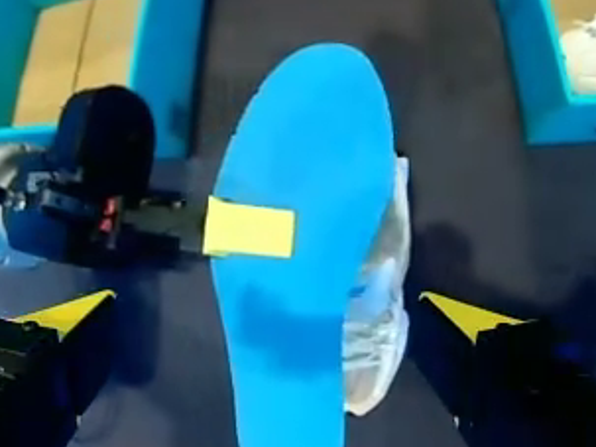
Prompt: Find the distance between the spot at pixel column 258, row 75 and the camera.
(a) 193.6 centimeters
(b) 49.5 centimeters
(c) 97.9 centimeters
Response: b

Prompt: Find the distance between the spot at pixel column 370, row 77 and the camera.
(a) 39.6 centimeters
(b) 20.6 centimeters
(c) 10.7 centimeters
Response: b

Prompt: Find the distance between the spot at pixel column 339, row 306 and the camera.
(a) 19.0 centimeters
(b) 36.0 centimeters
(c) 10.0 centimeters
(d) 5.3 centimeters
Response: a

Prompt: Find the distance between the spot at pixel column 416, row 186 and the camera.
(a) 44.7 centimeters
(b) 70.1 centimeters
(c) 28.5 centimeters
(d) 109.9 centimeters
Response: a

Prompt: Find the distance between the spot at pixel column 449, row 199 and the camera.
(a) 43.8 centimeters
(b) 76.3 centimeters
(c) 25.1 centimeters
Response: a

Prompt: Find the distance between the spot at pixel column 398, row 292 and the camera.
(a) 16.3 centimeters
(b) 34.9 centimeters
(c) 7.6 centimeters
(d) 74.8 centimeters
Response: b

